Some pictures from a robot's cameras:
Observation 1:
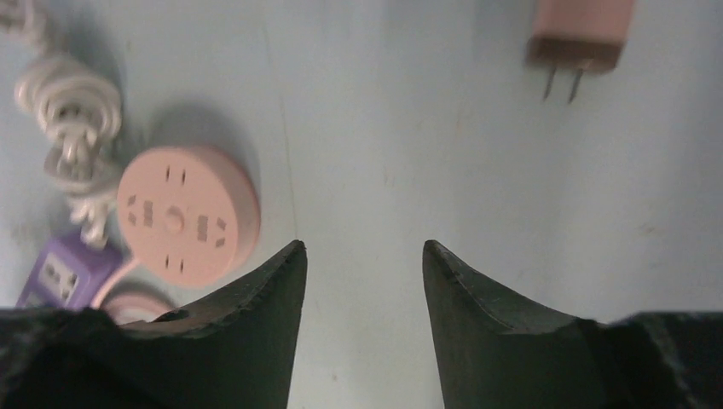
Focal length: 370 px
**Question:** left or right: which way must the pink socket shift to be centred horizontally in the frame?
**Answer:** Right.

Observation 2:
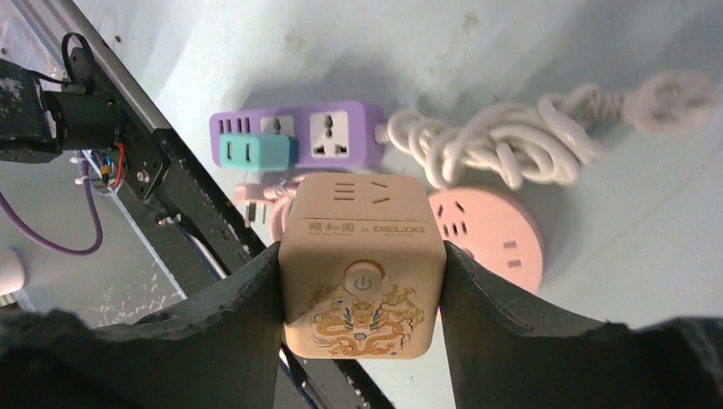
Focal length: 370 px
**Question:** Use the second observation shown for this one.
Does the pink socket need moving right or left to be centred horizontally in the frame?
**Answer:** Left.

